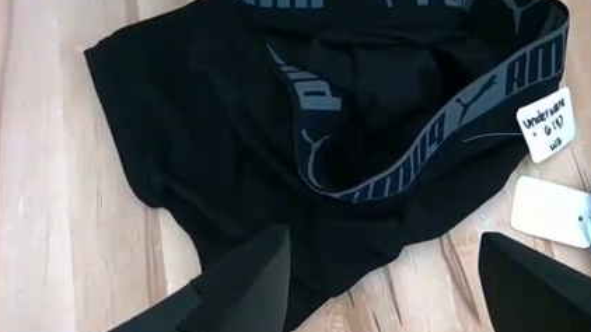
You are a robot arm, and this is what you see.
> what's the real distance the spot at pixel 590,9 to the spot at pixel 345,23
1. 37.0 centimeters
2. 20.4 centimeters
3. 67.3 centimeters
2
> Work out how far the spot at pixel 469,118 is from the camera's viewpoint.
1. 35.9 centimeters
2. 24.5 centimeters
2
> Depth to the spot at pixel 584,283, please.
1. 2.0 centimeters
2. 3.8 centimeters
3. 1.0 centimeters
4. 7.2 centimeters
4
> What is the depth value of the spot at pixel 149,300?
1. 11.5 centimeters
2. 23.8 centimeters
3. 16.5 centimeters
2
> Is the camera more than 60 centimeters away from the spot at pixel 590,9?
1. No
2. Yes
1
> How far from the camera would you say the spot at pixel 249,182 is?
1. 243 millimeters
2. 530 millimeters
1
